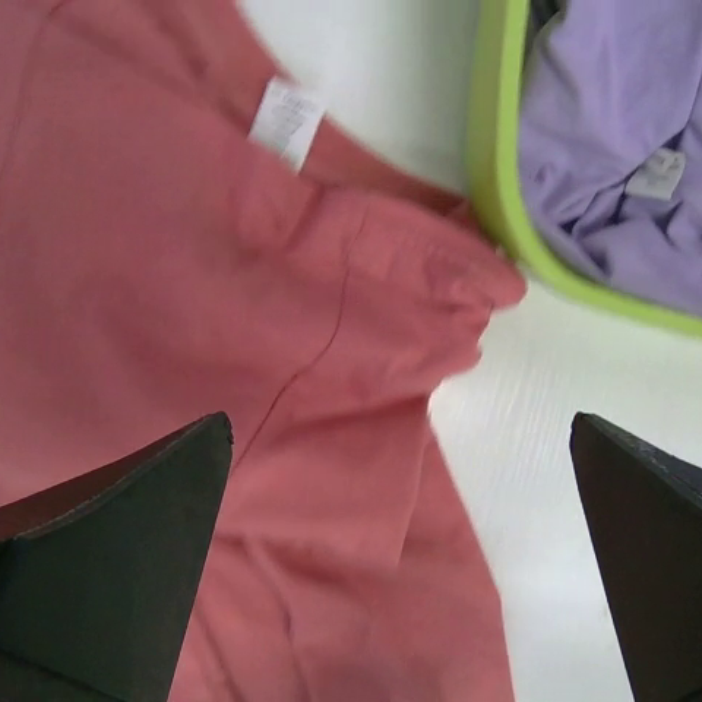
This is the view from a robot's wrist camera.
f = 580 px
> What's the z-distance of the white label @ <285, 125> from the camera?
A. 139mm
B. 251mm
B
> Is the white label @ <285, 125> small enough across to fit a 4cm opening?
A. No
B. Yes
B
